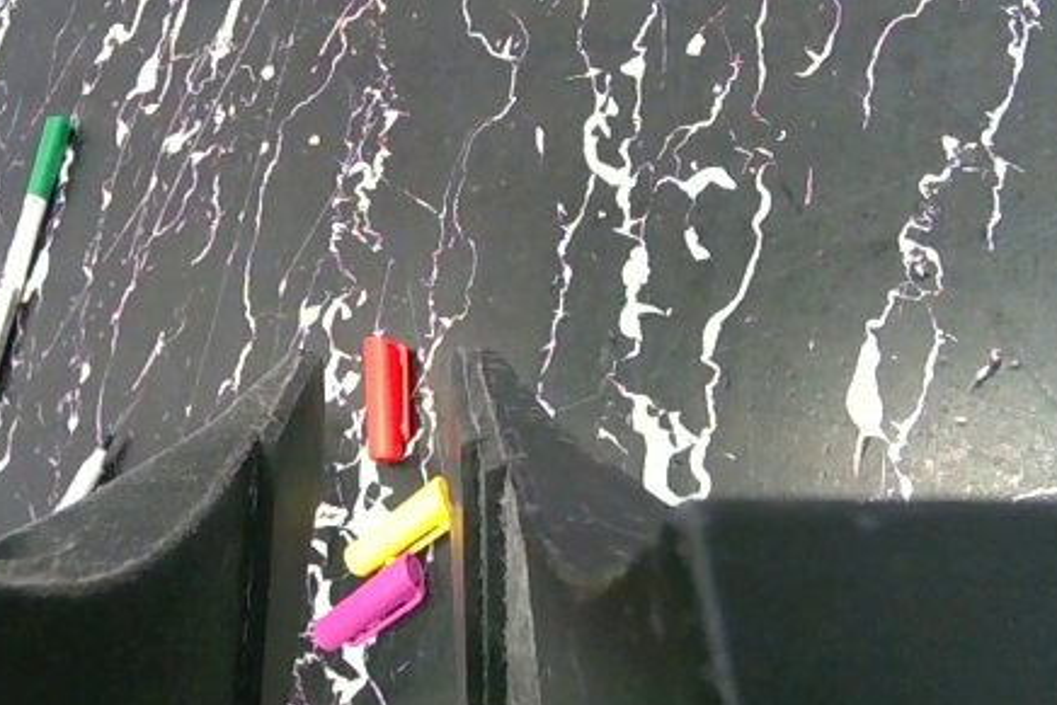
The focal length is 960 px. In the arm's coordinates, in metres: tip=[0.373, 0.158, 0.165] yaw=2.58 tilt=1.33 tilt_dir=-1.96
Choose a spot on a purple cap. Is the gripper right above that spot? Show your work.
Purple cap: pixel (393, 589)
Where the gripper would land: (688, 492)
Gap right in the picture ≈ -0.092 m
Gap up in the picture ≈ -0.023 m
Picture right, in the arm's axes = (cos(yaw), sin(yaw)) = (cos(2.58), sin(2.58)) = (-0.846, 0.533)
Picture up, in the arm's axes = (-sin(yaw), cos(yaw)) = (-0.533, -0.846)
Move = gap right · picture right + gap up · picture up = -0.092 · (-0.846, 0.533) + (-0.023) · (-0.533, -0.846) = (0.090, -0.030) m
Target = tip + move = (0.373, 0.158) + (0.090, -0.030) = (0.463, 0.128) m
Distance to move = √(0.090² + (-0.030)²) = 0.095 m
Lined up (within 0.02 m)? 0.095 ≥ 0.02, so no
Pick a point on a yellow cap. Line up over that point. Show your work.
Yellow cap: pixel (420, 522)
Where the gripper would land: (688, 492)
Gap right in the picture ≈ -0.082 m
Gap up in the picture ≈ -0.003 m
Picture right, in the arm's axes = (cos(yaw), sin(yaw)) = (cos(2.58), sin(2.58)) = (-0.846, 0.533)
Picture up, in the arm's axes = (-sin(yaw), cos(yaw)) = (-0.533, -0.846)
Move = gap right · picture right + gap up · picture up = -0.082 · (-0.846, 0.533) + (-0.003) · (-0.533, -0.846) = (0.071, -0.041) m
Target = tip + move = (0.373, 0.158) + (0.071, -0.041) = (0.444, 0.117) m
Distance to move = √(0.071² + (-0.041)²) = 0.082 m
Lined up already (within 0.02 m)? 0.082 ≥ 0.02, so no
